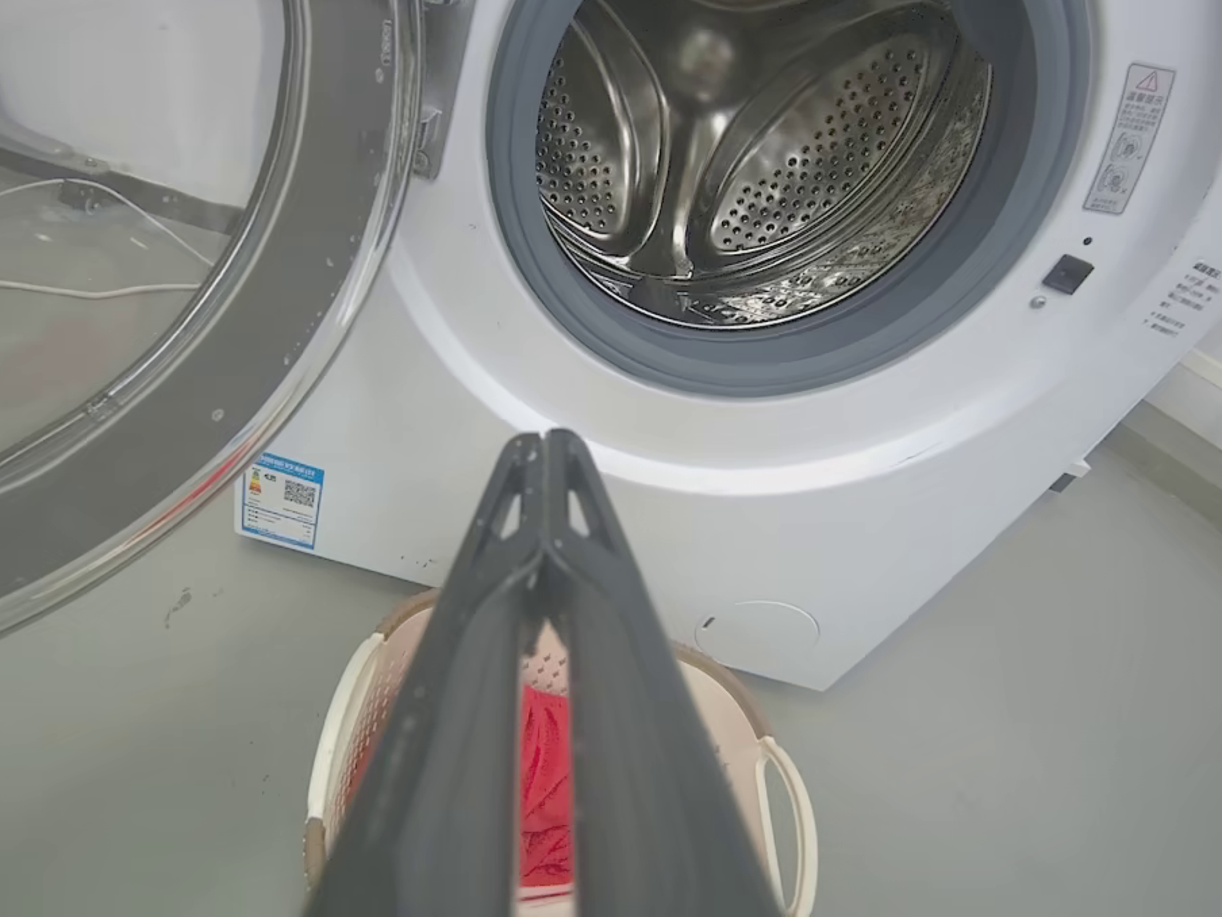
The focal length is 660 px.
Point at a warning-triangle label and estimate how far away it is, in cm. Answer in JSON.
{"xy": [1130, 137], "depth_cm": 36.2}
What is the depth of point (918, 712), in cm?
73.8
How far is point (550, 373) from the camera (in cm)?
49.3
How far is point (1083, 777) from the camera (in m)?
0.736
